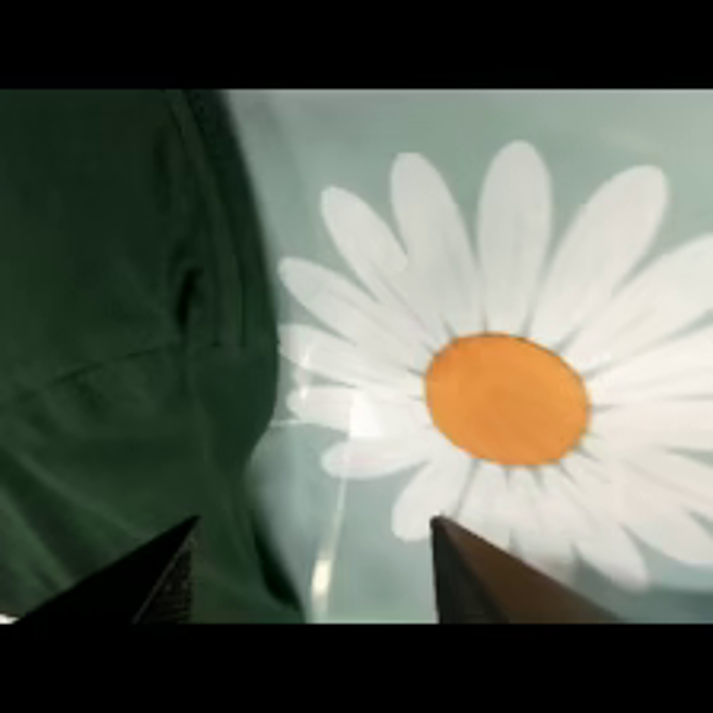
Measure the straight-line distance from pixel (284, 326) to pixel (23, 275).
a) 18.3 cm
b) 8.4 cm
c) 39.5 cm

b

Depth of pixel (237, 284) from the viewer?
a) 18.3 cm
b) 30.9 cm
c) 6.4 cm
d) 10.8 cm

a

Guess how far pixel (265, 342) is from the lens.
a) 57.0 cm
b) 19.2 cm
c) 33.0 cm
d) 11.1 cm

b

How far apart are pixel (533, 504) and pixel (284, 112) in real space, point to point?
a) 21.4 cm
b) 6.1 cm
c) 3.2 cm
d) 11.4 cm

d

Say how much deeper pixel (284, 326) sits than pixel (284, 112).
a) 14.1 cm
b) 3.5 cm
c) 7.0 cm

b

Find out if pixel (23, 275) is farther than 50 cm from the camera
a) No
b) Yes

a

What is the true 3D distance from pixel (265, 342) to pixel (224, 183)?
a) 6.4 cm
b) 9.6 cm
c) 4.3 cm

c

